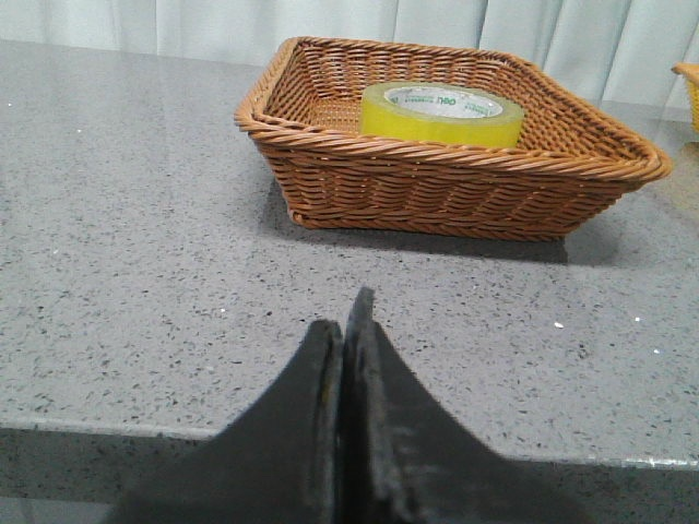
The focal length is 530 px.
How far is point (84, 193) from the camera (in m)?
0.335
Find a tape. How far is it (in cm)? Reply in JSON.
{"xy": [404, 115], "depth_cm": 32.7}
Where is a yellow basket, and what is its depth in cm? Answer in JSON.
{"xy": [683, 71], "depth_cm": 58.5}
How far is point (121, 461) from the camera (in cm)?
18.4
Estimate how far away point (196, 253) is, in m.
0.284
